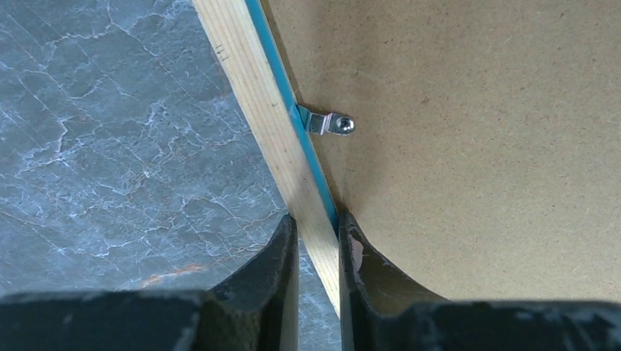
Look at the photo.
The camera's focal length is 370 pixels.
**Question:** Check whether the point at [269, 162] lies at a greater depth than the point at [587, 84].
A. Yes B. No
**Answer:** A

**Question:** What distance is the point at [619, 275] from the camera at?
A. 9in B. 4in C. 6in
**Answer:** C

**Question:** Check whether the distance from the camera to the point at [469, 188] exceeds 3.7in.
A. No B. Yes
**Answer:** B

